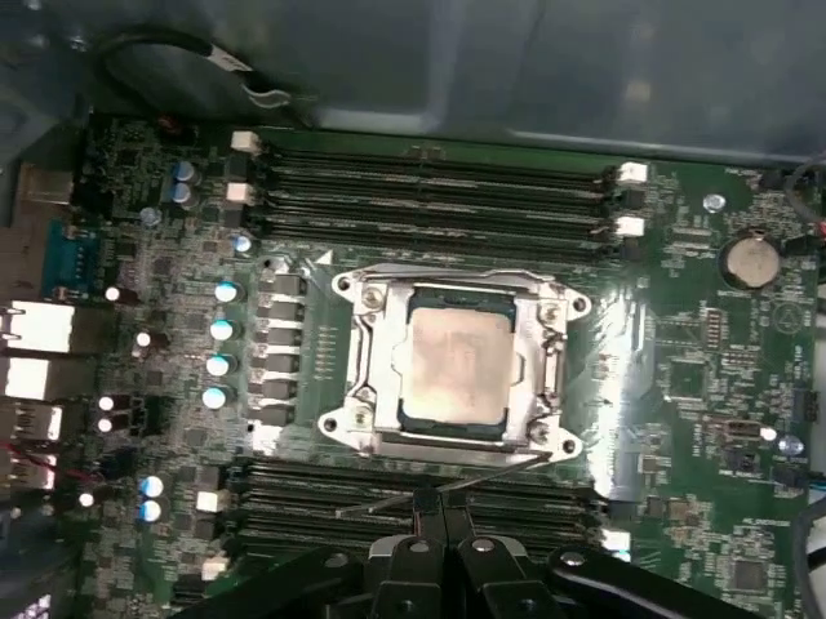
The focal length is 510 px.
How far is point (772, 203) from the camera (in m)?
0.206
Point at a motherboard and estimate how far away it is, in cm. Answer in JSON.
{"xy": [673, 388], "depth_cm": 20.2}
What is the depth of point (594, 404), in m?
0.202
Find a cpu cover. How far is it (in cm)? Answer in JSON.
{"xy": [368, 348], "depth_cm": 19.9}
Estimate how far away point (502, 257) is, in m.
0.204
